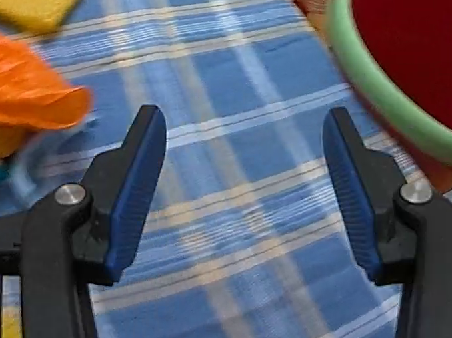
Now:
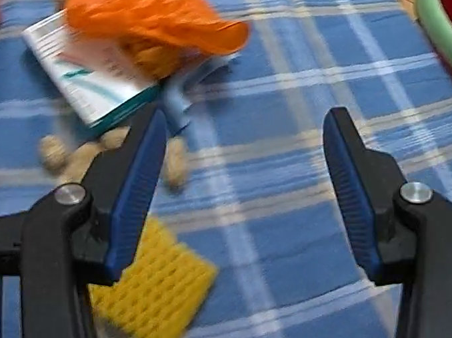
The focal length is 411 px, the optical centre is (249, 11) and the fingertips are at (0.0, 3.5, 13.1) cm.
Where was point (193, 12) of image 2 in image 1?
[28, 81]
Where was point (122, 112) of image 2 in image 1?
out of view
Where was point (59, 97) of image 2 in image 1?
out of view
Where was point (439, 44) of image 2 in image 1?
[350, 72]
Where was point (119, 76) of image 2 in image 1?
out of view
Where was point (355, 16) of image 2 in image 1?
[246, 47]
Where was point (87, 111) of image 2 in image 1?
out of view
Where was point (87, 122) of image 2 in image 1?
out of view
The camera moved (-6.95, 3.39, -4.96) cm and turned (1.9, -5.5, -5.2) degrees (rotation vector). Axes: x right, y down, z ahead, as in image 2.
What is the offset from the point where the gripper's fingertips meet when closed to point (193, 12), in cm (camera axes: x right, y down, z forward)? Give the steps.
In image 1: (28, 81)
Lens distortion: too large to triangulate
Depth by eye ~ 25.4 cm
Right of the camera = (x - centre x) * depth / focal length = (193 - 249) * 25.4 / 411 = -3.5 cm
Down from the camera = (y - centre y) * depth / focal length = (12 - 11) * 25.4 / 411 = 0.1 cm
From the fingertips = (right, down, depth) - fingertips = (-3.5, 0.1, 25.4) - (0.0, 3.5, 13.1) = (-3.5, -3.4, 12.3) cm
Between the fingers? no
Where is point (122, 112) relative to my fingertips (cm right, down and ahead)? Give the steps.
In image 1: out of view, so can't triangulate
Depth by eye ~ 22.9 cm
Right of the camera ~ -7.5 cm
Down from the camera ~ 6.0 cm
From the fingertips = (right, down, depth) - fingertips = (-7.5, 6.0, 22.9) - (0.0, 3.5, 13.1) = (-7.5, 2.5, 9.8) cm
Between the fingers? no
